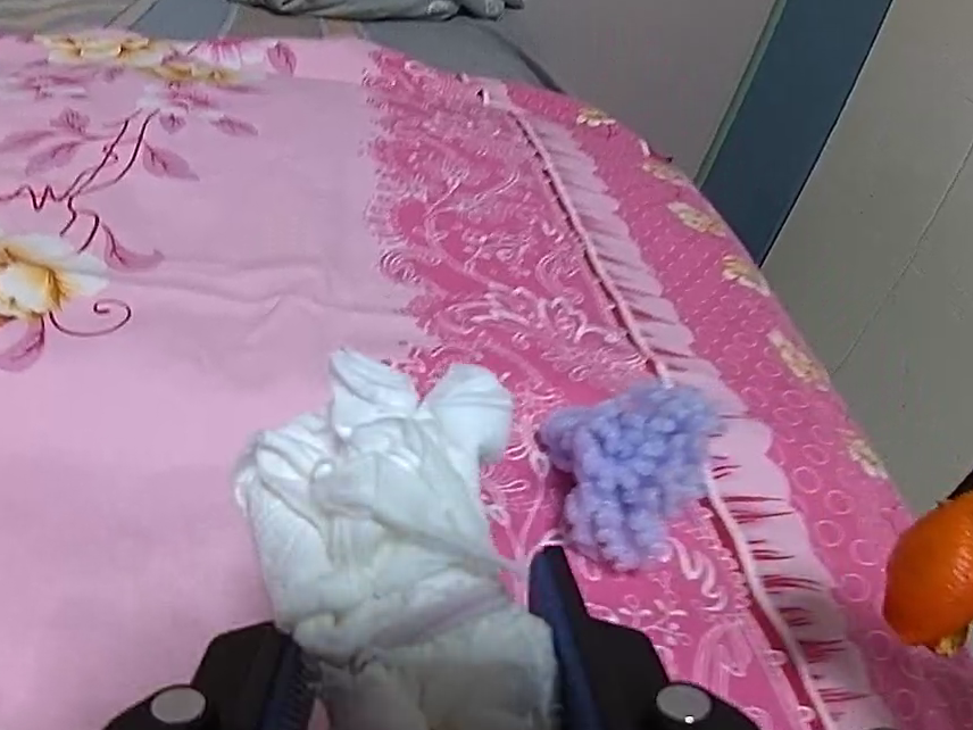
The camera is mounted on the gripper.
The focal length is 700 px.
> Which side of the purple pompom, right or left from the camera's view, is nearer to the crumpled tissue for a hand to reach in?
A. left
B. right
A. left
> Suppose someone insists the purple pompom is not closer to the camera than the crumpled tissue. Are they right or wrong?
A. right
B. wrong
A. right
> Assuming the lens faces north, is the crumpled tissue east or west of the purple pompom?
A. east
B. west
B. west
